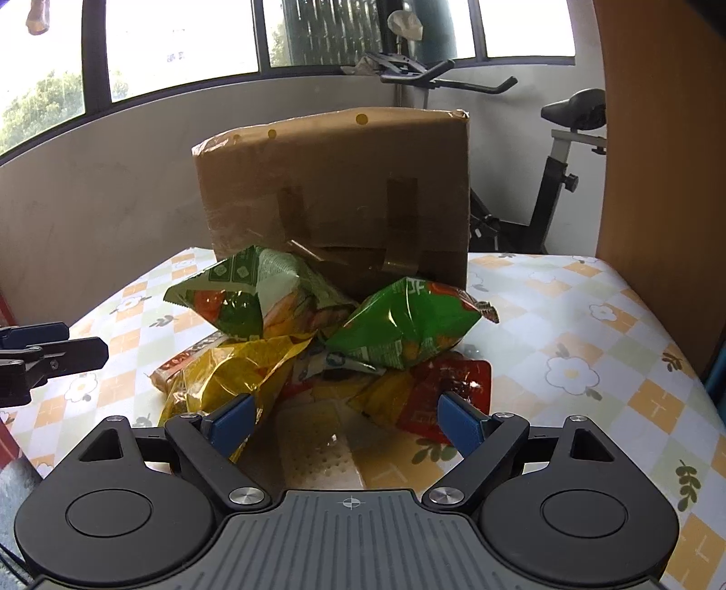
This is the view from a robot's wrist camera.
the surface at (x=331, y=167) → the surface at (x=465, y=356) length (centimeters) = 22.4
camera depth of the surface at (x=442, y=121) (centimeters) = 25.4
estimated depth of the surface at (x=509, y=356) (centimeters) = 31.0
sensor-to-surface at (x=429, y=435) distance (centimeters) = 24.2
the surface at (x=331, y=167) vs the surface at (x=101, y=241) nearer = surface at (x=331, y=167)
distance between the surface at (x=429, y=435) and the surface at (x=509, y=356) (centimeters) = 12.9
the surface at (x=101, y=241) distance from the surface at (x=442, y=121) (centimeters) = 124.4
